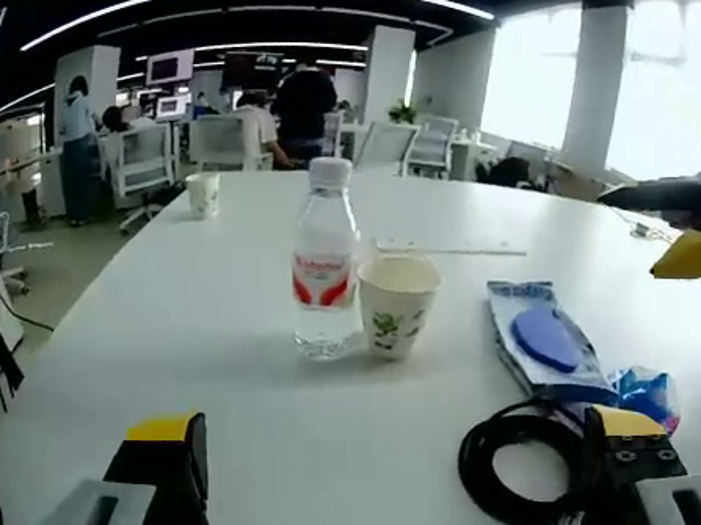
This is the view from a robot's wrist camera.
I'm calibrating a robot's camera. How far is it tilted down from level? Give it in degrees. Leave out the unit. 27
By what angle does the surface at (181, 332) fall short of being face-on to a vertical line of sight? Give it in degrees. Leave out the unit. 0
